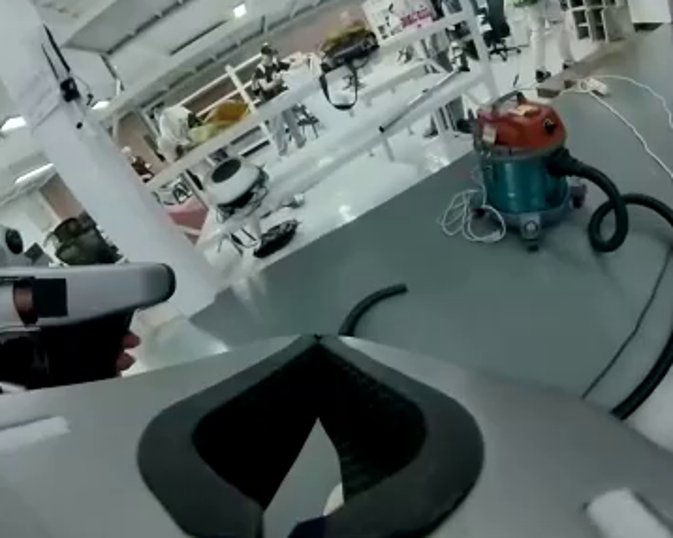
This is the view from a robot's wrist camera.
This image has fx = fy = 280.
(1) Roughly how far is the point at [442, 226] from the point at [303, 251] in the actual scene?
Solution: 0.722 meters
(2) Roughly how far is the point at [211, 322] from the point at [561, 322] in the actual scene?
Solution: 1.433 meters
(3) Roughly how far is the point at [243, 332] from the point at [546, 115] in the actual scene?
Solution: 1.411 meters
